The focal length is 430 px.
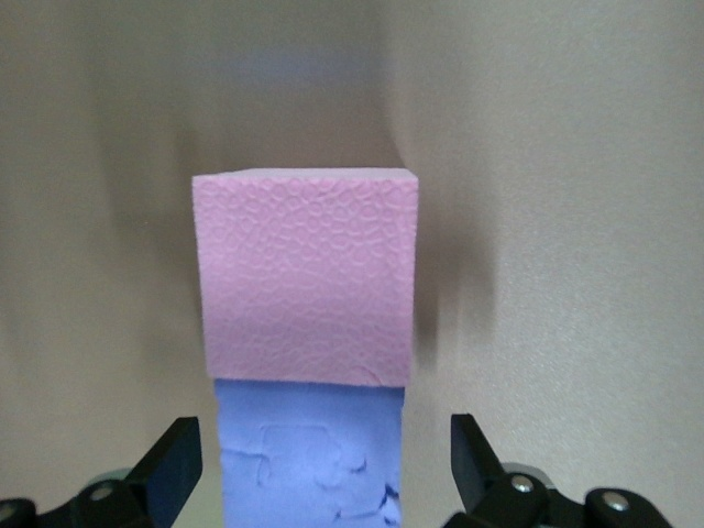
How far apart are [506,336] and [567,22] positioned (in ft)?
0.389

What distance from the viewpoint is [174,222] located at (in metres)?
0.186

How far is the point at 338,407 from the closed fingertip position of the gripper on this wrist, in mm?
40

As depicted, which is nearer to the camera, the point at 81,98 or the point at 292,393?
the point at 292,393

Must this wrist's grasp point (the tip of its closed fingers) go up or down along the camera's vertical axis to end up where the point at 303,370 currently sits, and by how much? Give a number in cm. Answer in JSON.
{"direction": "up", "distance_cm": 2.9}

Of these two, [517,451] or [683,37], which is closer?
[683,37]

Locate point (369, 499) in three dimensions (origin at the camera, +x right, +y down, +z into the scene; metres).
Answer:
(0.005, 0.075, 0.135)

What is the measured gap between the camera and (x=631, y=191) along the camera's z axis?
15.7 centimetres

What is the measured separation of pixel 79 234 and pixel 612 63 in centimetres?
23.0

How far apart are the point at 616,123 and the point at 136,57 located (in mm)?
189

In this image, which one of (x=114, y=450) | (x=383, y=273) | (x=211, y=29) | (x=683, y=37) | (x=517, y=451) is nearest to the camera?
(x=383, y=273)

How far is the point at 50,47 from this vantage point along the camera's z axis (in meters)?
0.178

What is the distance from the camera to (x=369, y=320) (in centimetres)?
12.0

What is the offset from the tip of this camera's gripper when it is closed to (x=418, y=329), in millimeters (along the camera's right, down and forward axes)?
(38, -33, 17)

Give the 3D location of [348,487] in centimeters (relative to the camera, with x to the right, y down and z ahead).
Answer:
(-0.2, 7.0, 13.4)

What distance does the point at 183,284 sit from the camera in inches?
7.56

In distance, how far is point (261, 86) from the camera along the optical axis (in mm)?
169

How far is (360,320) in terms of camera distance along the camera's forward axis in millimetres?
120

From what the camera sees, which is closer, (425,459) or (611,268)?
(611,268)

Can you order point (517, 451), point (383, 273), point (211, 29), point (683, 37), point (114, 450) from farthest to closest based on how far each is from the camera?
point (114, 450)
point (517, 451)
point (211, 29)
point (683, 37)
point (383, 273)

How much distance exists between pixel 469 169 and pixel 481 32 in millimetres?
49

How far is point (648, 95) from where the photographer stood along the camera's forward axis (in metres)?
0.149

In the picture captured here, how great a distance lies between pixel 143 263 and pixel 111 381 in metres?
0.066

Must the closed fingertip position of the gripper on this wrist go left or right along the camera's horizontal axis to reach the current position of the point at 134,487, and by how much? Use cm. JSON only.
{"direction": "left", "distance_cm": 4.7}

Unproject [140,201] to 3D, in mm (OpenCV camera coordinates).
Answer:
(-95, -28, 187)

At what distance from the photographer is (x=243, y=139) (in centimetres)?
17.4

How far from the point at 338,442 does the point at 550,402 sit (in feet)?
0.331
